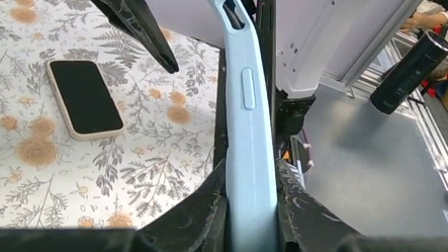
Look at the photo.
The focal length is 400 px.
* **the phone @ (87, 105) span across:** 7.7 cm
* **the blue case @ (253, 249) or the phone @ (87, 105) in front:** The blue case
